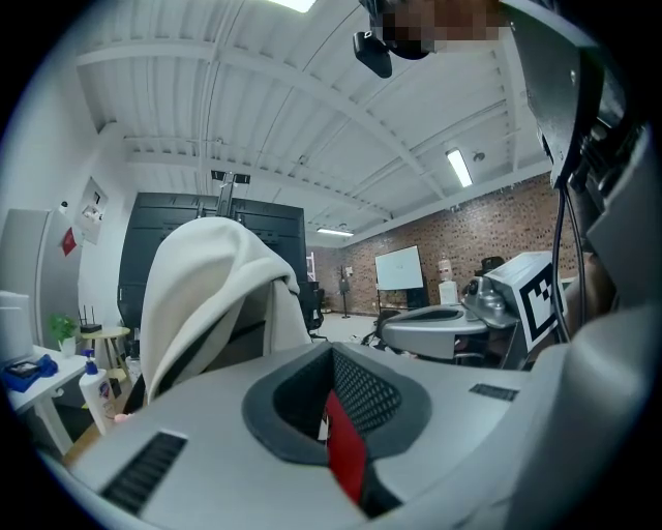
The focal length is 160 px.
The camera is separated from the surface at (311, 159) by 2.2 m.
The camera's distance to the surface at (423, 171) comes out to 2.3 m.
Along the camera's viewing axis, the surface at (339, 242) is 5.3 m out.
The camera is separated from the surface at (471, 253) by 2.7 m.
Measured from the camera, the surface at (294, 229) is 1.1 m away.
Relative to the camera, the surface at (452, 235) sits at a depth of 3.1 m.
